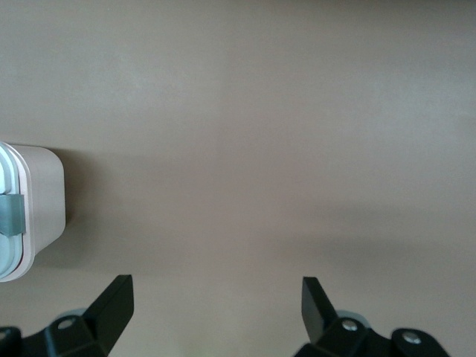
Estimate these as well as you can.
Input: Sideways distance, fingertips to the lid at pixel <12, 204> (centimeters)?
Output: 33.2 centimeters to the left.
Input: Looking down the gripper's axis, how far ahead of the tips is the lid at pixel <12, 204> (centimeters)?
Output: 27.3 centimeters.
